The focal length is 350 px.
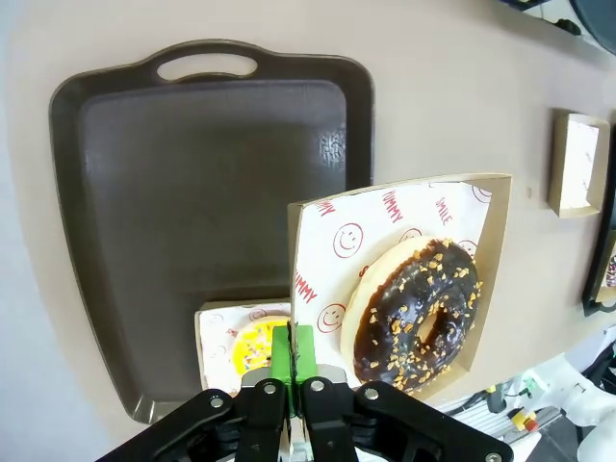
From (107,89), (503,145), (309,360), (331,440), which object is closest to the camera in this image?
(331,440)

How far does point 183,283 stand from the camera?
0.337m

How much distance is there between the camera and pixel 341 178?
0.337 m

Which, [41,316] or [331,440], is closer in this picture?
[331,440]

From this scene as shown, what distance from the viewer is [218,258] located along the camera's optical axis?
1.106ft

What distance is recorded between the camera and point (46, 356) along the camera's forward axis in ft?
1.074

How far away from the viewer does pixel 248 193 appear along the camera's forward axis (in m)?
0.323

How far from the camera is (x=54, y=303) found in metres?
0.311

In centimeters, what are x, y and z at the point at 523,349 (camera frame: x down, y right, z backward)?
(20.4, 40.2, -52.4)

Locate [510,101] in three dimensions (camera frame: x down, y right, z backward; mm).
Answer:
(-167, 256, -354)

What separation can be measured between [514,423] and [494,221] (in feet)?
3.533

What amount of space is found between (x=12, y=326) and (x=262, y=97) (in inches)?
15.31

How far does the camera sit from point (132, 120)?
0.276m

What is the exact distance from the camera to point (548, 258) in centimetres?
45.9

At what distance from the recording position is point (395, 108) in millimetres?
329

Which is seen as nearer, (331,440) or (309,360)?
(331,440)

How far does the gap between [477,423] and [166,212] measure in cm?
99.4

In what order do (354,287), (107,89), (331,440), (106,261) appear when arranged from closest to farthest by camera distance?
1. (331,440)
2. (354,287)
3. (107,89)
4. (106,261)

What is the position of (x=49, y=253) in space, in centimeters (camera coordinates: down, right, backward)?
(1.6, -26.0, -29.4)

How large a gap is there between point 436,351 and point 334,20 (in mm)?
295

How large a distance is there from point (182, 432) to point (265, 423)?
0.072 feet

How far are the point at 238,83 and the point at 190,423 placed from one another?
280 millimetres

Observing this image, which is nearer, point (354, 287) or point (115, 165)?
point (354, 287)
